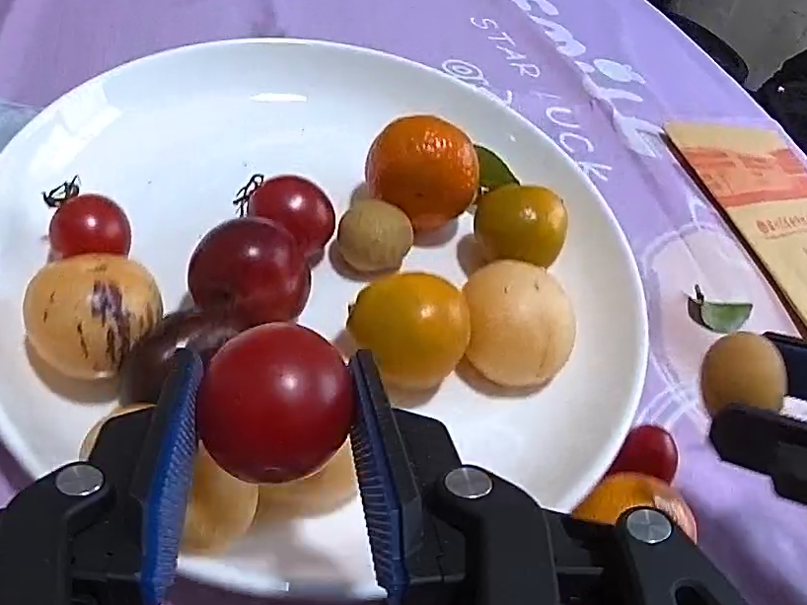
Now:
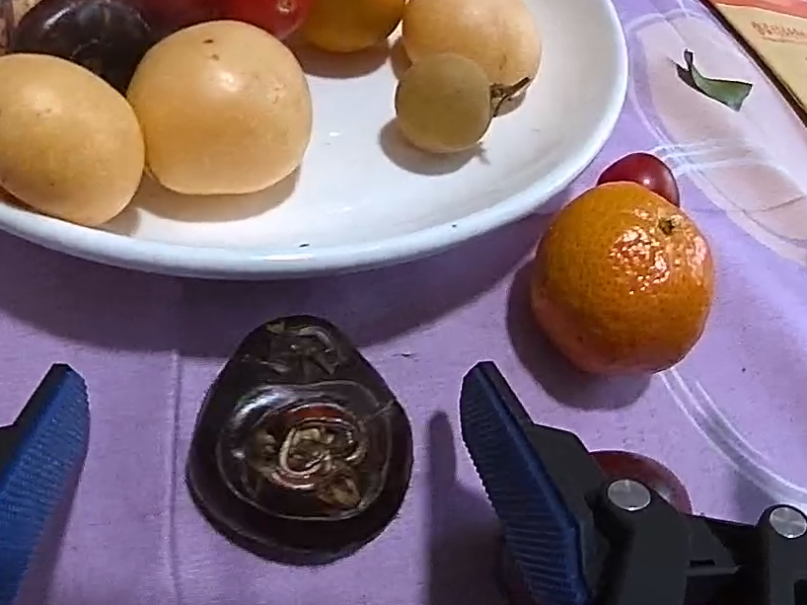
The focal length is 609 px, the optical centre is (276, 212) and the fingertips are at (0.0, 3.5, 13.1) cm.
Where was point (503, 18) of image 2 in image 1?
[547, 315]
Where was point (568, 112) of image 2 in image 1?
[599, 386]
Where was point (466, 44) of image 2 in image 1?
[516, 342]
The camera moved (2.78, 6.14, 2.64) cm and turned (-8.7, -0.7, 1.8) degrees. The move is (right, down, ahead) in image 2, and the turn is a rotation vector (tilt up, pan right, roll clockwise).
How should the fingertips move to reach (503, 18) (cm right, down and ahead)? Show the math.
In image 1: (547, 315)
Lens distortion: too large to triangulate
Depth ≈ 16.5 cm
Right of the camera ≈ 6.7 cm
Down from the camera ≈ -5.8 cm
From the fingertips = (right, down, depth) - fingertips = (6.7, -5.8, 16.5) - (0.0, 3.5, 13.1) = (6.7, -9.3, 3.4) cm
Is that point where the fingertips would close? no
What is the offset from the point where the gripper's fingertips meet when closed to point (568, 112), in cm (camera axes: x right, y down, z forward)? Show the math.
In image 1: (599, 386)
Lens distortion: too large to triangulate
Depth ≈ 16.4 cm
Right of the camera ≈ 8.6 cm
Down from the camera ≈ -3.0 cm
From the fingertips = (right, down, depth) - fingertips = (8.6, -3.0, 16.4) - (0.0, 3.5, 13.1) = (8.6, -6.5, 3.3) cm
Is that point where the fingertips would close? no
